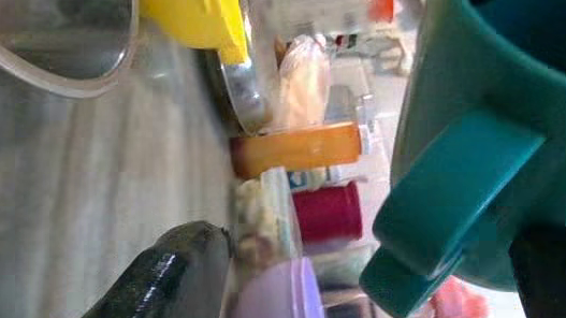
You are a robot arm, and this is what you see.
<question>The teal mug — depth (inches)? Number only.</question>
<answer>3.0</answer>
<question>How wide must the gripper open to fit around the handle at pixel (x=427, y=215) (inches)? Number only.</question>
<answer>0.6</answer>
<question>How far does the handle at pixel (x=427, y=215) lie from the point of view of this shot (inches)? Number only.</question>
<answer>3.1</answer>
